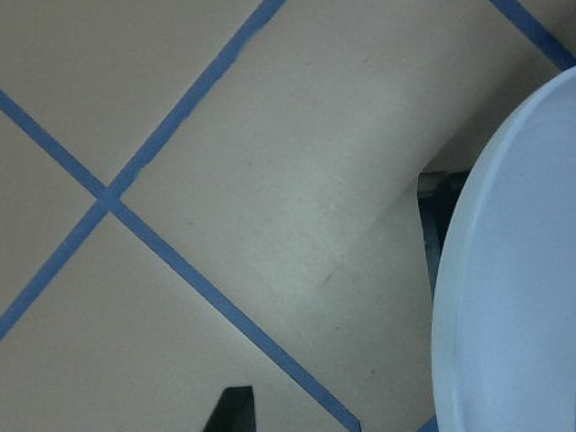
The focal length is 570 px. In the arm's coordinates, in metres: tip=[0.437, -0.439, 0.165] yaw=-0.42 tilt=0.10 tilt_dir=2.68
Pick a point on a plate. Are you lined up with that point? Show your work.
Plate: pixel (575, 279)
Spot straight below the gripper: (420, 262)
Offset right in the picture ≈ 0.068 m
Offset up in the picture ≈ 0.010 m, after correcting for the viewing angle (in raw pixels, the point is below the landing spot)
Picture right, in the arm's axes = (cos(yaw), sin(yaw)) = (cos(-0.42), sin(-0.42)) = (0.913, -0.408)
Picture up, in the arm's axes = (-sin(yaw), cos(yaw)) = (0.408, 0.913)
Move = offset right × picture right + offset up × picture up = 0.068 × (0.913, -0.408) + 0.010 × (0.408, 0.913) = (0.066, -0.019) m
New position = tip + move = (0.437, -0.439) + (0.066, -0.019) = (0.503, -0.458) m
Distance to move = √(0.066² + (-0.019)²) = 0.069 m
Lined up (within 0.02 m)? 0.069 ≥ 0.02, so no
